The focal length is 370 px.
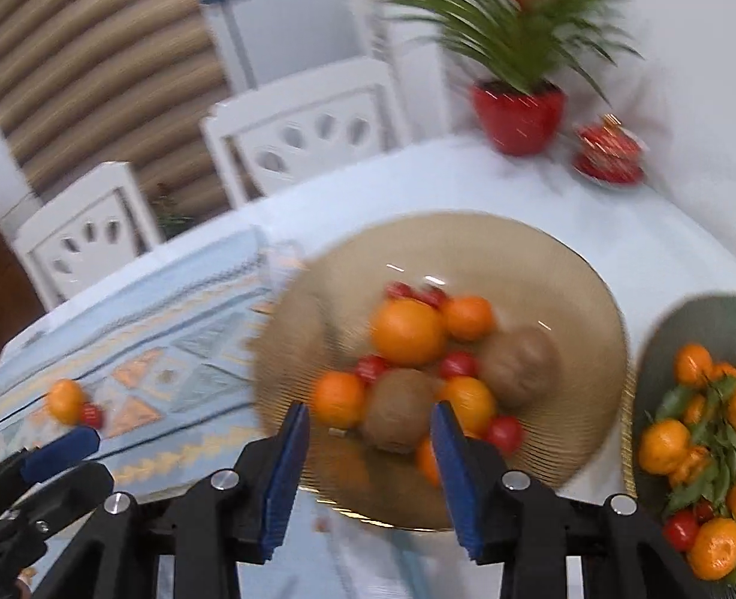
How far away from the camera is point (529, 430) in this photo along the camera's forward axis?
0.239m

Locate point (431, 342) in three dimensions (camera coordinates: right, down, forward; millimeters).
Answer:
(49, 33, 280)

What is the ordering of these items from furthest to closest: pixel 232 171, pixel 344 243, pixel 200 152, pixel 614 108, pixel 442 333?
pixel 200 152
pixel 232 171
pixel 614 108
pixel 344 243
pixel 442 333

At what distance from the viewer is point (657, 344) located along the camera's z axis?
0.667 ft

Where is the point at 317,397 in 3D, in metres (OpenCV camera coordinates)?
(-0.036, 0.069, 0.255)

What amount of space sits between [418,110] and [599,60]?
0.396 metres

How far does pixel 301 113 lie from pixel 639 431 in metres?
0.689

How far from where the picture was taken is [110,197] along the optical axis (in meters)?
0.615

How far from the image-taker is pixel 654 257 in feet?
1.104

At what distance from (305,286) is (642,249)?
38.4 centimetres

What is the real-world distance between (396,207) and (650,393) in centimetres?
38.2

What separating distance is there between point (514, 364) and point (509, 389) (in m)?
0.018

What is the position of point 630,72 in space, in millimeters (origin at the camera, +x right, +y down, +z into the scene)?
(382, -340, 363)

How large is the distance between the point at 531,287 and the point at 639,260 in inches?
6.90

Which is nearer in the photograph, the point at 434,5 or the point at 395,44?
the point at 434,5

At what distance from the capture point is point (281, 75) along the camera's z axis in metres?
0.937

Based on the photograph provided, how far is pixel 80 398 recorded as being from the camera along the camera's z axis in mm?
321

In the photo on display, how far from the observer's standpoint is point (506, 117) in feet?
1.570

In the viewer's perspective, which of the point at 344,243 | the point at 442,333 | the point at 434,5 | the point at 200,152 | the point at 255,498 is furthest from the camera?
the point at 200,152

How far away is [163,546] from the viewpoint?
6.0 centimetres

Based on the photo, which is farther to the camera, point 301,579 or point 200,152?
point 200,152

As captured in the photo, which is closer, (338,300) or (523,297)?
(523,297)

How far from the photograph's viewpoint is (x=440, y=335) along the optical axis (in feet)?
0.930
